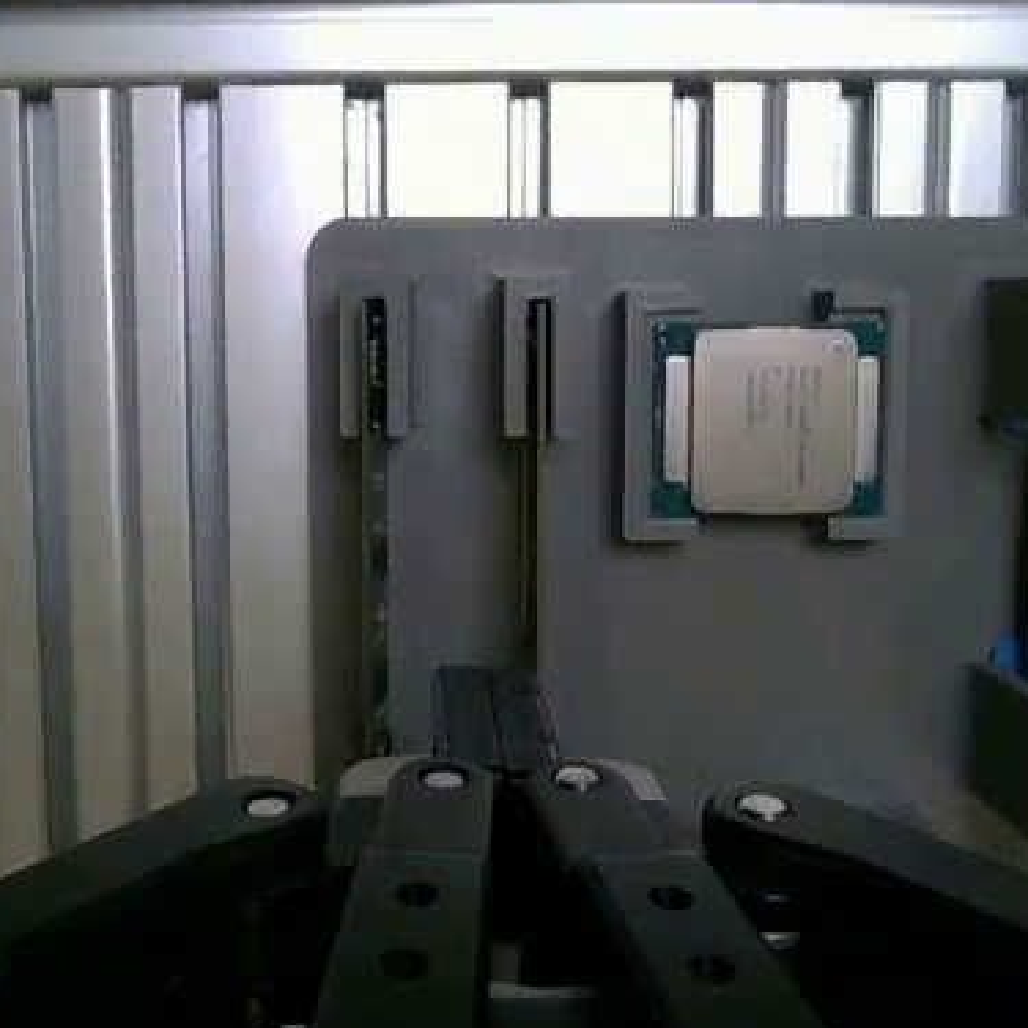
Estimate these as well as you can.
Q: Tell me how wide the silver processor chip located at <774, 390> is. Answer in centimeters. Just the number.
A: 3.8
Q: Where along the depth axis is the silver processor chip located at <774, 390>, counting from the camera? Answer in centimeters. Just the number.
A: 24.3
